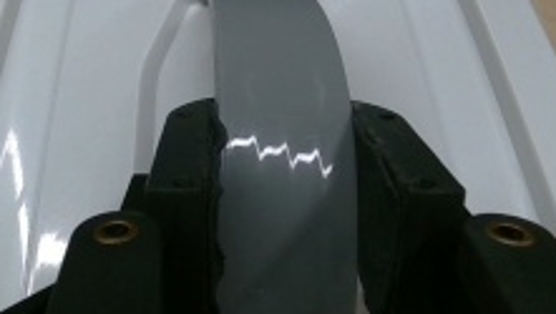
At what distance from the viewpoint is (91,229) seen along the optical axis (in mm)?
72

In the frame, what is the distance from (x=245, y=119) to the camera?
0.345ft

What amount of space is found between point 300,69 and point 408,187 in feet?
0.159

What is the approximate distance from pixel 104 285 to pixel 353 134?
0.194ft

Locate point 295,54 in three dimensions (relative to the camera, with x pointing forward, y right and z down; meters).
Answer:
(0.124, 0.004, -0.024)

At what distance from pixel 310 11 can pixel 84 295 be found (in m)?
0.101

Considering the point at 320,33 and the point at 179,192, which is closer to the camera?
the point at 179,192

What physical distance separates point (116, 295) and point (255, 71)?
0.067 meters

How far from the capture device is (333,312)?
96 mm

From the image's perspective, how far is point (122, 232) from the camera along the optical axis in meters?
0.073

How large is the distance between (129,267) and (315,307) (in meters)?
0.040

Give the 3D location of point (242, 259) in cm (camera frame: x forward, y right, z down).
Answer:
(9.3, -0.6, 1.7)

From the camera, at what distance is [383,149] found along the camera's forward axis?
91 mm

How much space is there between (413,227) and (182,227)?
3.3 cm

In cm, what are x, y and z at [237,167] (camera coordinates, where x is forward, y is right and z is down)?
(9.8, -0.7, 0.2)

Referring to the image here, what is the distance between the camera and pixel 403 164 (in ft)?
0.281

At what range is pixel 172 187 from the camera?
7.7 centimetres

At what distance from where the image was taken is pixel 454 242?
80 mm

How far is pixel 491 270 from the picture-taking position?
67 mm
